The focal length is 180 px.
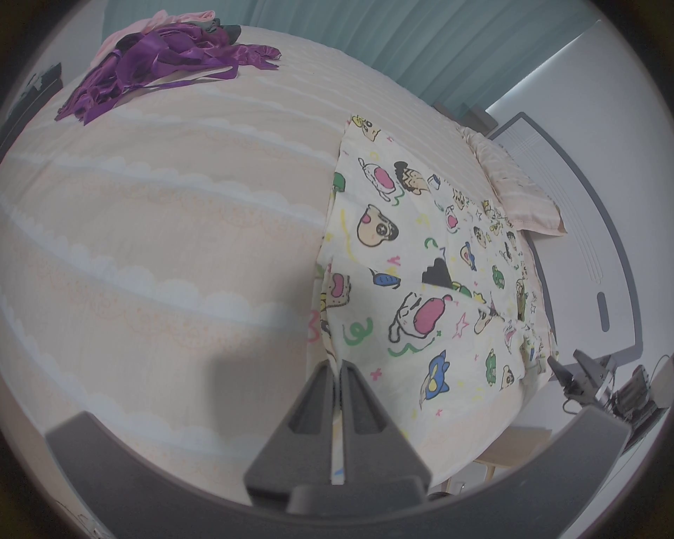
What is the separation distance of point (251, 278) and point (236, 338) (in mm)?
35

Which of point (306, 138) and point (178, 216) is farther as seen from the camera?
point (306, 138)

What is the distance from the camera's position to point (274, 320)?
10.0 cm

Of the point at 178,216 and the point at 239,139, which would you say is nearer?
the point at 178,216

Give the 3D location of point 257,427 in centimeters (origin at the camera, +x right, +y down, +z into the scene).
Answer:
(-4.2, 8.6, 7.4)

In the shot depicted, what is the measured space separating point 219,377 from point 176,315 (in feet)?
0.133

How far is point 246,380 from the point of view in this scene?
82mm

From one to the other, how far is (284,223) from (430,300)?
0.117m

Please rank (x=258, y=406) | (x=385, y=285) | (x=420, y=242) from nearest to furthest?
(x=258, y=406)
(x=385, y=285)
(x=420, y=242)

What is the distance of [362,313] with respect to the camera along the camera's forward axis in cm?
10.5

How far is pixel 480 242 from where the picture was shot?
265 mm

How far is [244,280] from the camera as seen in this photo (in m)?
0.099

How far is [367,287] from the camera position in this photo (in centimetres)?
11.1

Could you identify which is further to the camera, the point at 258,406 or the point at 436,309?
the point at 436,309

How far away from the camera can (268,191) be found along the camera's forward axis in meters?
0.125

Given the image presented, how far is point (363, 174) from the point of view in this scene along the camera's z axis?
0.590ft

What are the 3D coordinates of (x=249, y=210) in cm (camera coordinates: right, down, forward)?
(-5.9, -4.0, 11.4)

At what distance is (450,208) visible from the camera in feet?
0.814

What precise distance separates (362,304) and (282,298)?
0.048 meters

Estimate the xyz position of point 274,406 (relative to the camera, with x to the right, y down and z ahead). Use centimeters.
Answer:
(-3.3, 7.5, 8.2)

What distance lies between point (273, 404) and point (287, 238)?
102 mm

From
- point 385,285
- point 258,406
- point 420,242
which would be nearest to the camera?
point 258,406

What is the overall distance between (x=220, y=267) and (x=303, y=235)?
58 mm
